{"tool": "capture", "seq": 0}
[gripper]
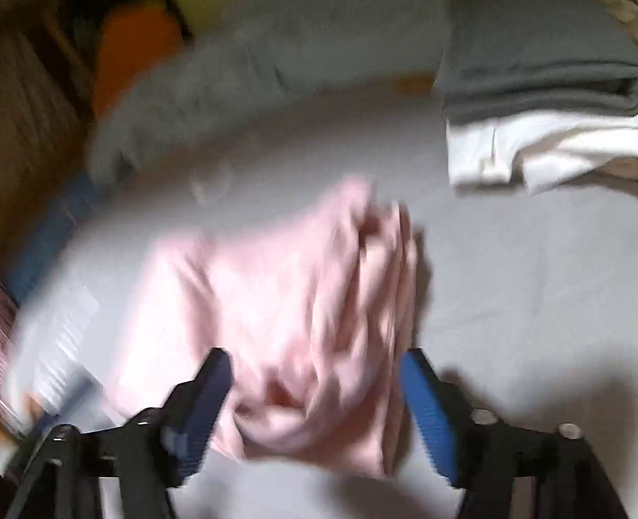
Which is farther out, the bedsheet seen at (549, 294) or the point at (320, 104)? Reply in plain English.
The point at (320, 104) is farther.

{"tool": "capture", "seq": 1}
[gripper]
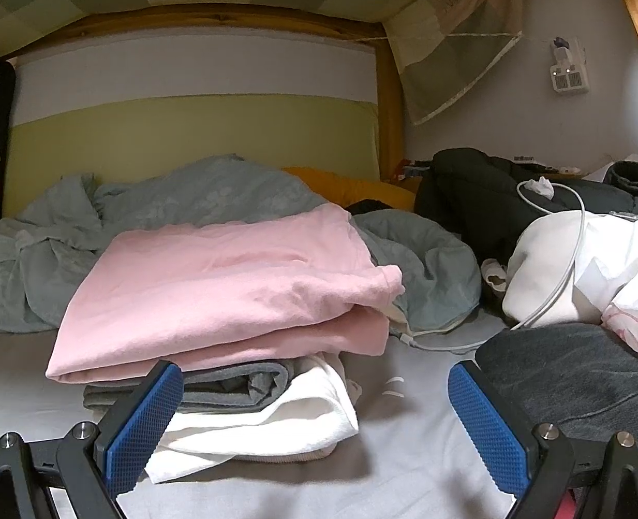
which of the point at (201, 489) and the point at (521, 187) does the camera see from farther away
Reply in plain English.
The point at (521, 187) is further away.

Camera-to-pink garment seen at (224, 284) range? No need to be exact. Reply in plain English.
Roughly 177 mm.

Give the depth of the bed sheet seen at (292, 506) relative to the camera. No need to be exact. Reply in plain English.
Around 152 mm.

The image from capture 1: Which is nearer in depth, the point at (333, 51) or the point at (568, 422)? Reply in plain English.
Closer: the point at (568, 422)

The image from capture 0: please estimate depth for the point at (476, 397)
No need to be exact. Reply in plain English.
130 mm or so.

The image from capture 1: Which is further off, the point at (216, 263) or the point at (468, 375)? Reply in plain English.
the point at (216, 263)

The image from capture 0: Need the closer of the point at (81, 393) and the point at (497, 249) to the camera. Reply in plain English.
Going with the point at (497, 249).

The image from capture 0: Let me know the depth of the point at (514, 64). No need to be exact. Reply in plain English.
Its depth is about 138 mm.

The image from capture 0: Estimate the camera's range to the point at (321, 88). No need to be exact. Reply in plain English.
I'd say 436 mm.

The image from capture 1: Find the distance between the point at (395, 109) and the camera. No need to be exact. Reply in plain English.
Looks like 1058 mm.

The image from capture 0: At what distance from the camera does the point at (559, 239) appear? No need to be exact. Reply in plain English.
I'd estimate 155 mm.

